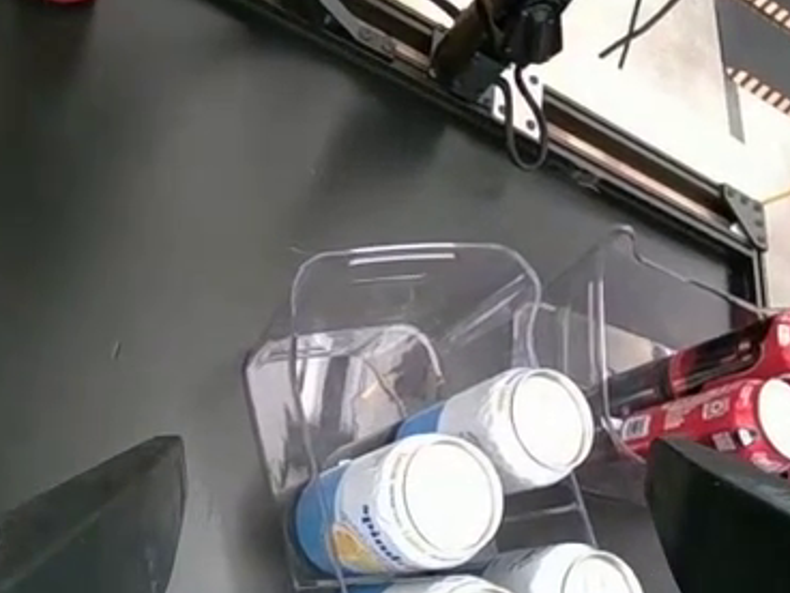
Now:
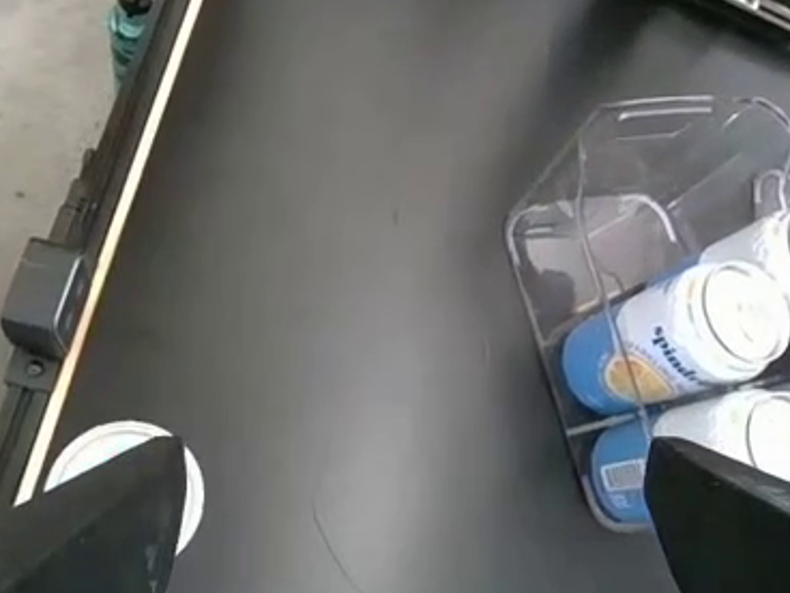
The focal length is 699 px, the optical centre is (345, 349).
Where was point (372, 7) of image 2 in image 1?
[120, 113]
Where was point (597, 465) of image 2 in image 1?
out of view
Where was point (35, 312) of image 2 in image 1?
out of view
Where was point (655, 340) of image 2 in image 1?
[364, 519]
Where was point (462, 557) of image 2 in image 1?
out of view
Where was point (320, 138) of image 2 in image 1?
[34, 260]
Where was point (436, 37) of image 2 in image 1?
[192, 149]
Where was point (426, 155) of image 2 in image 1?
[163, 280]
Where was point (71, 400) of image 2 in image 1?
out of view
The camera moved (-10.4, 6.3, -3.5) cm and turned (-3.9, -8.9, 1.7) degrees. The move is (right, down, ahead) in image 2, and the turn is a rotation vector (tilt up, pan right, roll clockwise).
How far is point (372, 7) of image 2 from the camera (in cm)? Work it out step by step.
In image 1: (120, 113)
Lens distortion: small
With the camera's turn undone = (120, 113) rotated by (3.9, 8.9, -1.7) degrees = (224, 74)
Disparity in x = 224 - 372 = -148 px
Pixels from centre = 224 - 345 = -121 px
Depth = (focal length × move right - pixels from centre × move ahead) / disparity = (699 × (-10.4) - (-121) × (-3.5)) / (-148) = (-7269.6 - 423.5) / (-148) = -7693.1 / (-148) = 52.0 cm
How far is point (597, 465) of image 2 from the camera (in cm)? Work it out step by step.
In image 1: out of view, so can't triangulate
Estimated depth ≈ 43.2 cm
